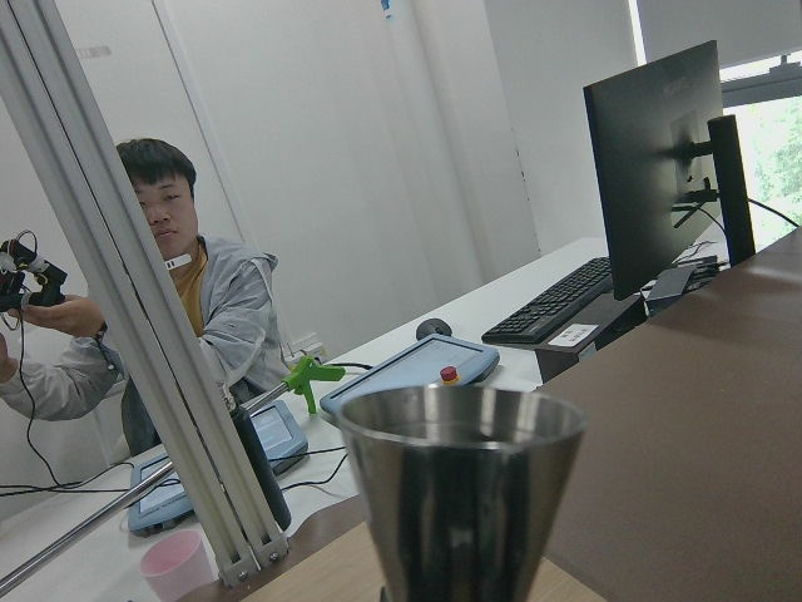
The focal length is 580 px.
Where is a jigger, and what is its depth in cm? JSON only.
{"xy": [460, 467], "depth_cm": 19.1}
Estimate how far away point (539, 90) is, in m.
2.29
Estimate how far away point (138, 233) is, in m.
0.49
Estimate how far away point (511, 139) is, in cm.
226.4
